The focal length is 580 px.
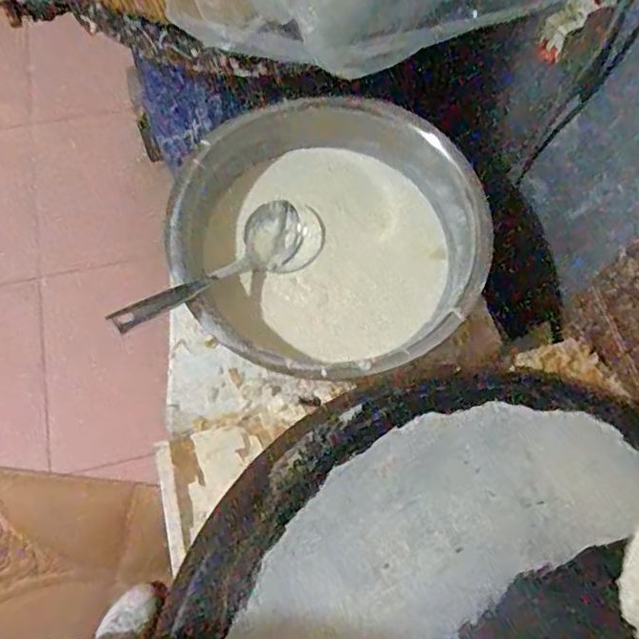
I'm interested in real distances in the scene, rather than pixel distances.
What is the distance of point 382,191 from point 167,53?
33.7 centimetres

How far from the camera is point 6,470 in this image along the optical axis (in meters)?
1.190

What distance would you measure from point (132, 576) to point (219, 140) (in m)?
0.833

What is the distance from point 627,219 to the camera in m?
0.776

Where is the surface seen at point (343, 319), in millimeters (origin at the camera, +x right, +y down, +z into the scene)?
(33, -1, 776)

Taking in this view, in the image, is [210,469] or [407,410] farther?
[210,469]

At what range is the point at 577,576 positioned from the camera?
1.464 ft

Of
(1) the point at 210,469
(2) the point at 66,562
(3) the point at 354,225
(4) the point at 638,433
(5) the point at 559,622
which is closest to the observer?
(5) the point at 559,622

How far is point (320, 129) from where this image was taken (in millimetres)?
797

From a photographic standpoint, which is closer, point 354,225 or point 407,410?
point 407,410

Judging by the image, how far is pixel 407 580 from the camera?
17.33 inches

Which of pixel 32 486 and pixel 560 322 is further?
pixel 32 486

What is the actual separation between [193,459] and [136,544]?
20.36 inches

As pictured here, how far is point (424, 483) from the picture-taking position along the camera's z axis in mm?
465

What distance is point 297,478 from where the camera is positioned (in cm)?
46.7

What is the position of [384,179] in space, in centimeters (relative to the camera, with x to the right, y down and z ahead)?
(9.2, -19.9, 80.7)

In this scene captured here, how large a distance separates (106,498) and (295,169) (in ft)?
2.580

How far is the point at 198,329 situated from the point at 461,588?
475 millimetres

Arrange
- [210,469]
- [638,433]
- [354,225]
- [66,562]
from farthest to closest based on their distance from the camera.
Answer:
[66,562] → [354,225] → [210,469] → [638,433]

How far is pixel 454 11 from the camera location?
2.462ft

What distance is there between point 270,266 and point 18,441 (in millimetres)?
764

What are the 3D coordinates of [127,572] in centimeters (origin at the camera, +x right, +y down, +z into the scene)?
(-36.3, 47.6, 112.1)

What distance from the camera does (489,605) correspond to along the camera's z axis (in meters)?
0.434
